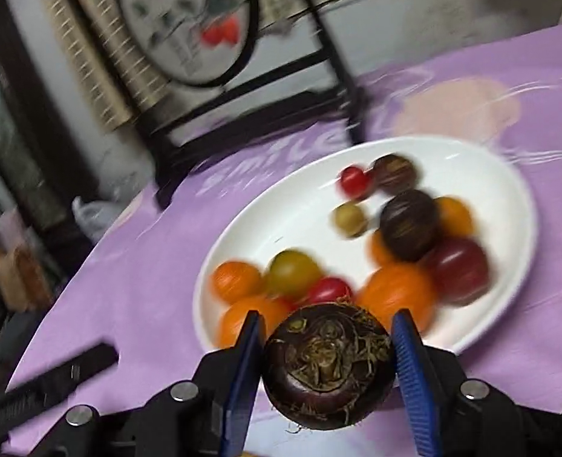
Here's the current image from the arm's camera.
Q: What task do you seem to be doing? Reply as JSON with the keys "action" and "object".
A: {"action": "holding and moving", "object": "round dark brown fruit or vegetable"}
Q: Please verify whether the lens is less than 500 millimeters from the green tomato at (294,271). Answer yes or no.
A: yes
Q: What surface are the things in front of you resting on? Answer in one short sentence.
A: They are on a table covered with a purple cloth.
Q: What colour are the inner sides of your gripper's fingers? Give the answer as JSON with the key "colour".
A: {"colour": "blue"}
